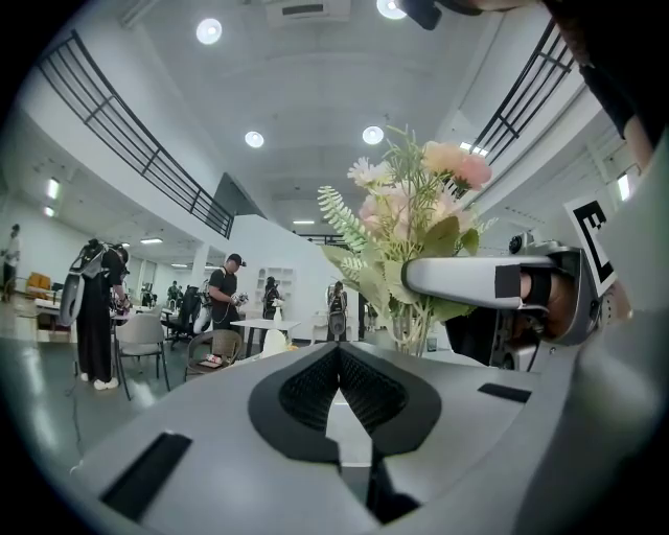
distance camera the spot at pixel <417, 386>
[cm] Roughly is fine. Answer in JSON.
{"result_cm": 4}
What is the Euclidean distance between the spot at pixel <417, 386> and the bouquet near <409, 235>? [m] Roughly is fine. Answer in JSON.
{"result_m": 0.11}
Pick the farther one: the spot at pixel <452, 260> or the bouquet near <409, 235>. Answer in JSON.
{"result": "bouquet near <409, 235>"}
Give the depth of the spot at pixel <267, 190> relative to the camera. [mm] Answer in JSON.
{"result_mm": 5282}
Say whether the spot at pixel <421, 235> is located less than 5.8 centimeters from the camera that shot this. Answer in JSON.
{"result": false}
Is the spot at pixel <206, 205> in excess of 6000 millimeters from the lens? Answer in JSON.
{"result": false}
